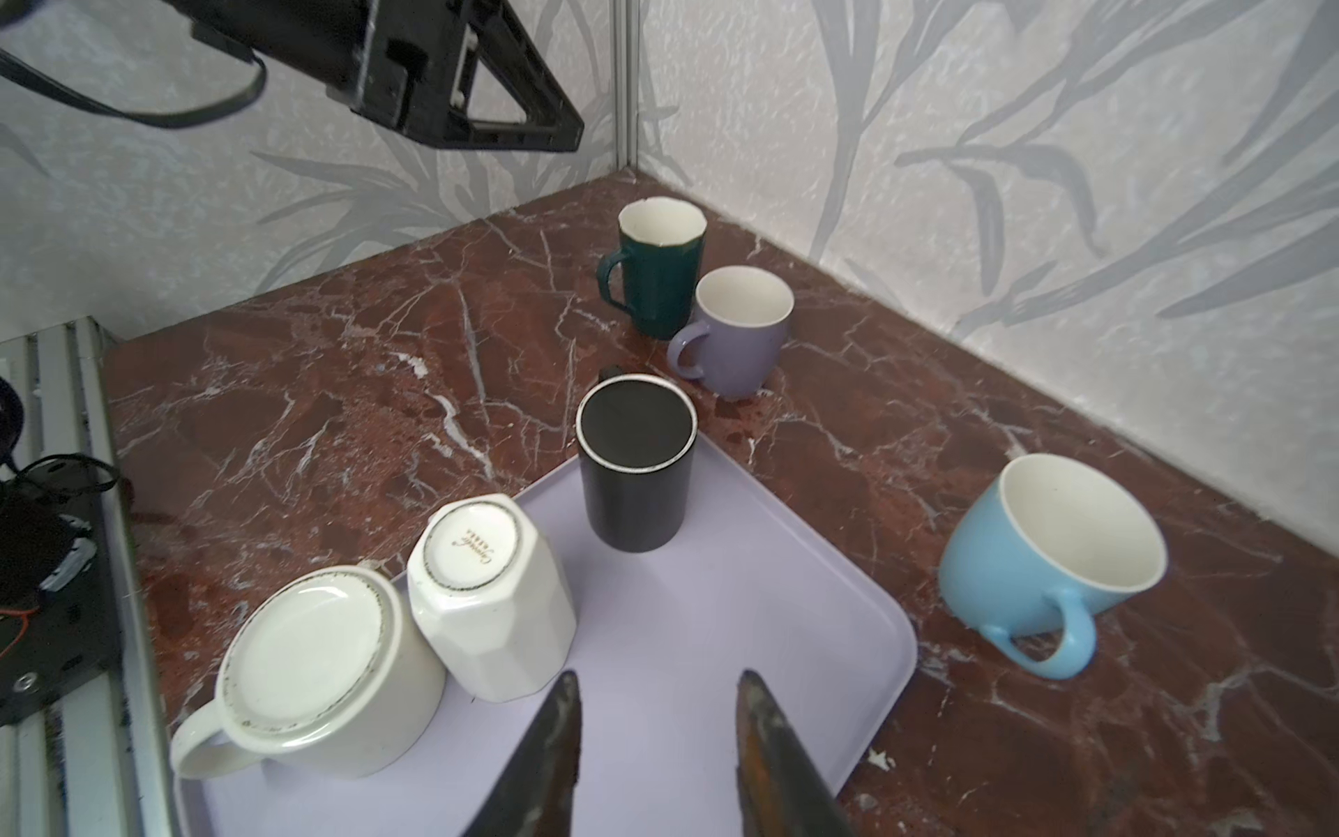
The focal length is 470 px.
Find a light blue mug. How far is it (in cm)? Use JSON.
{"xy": [1053, 536], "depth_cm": 31.0}
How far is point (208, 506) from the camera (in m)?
0.369
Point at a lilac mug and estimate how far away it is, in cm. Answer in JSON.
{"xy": [736, 329], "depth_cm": 39.9}
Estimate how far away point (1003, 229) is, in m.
0.482
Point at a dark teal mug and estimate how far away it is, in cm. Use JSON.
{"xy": [662, 224], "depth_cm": 48.2}
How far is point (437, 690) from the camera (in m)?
0.280
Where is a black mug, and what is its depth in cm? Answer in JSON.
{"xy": [634, 413], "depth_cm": 31.4}
